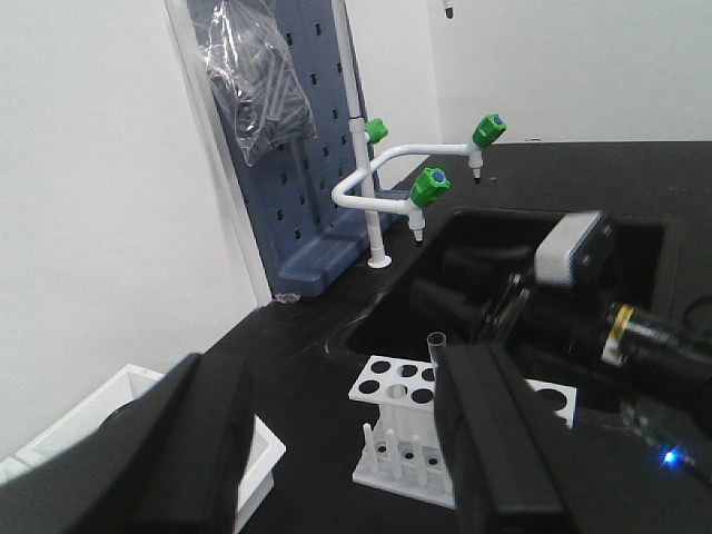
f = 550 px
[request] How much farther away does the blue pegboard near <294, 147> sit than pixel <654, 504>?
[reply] 895 millimeters
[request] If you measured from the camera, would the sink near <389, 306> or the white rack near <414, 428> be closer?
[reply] the white rack
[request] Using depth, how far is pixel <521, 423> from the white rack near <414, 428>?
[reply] 506 millimeters
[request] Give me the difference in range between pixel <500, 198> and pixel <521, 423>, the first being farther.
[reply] 1069 millimeters
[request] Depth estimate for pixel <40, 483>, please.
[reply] 72 millimeters
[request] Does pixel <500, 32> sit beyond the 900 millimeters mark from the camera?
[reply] yes
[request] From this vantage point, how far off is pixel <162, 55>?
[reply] 788 millimeters
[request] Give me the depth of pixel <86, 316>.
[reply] 735 millimeters
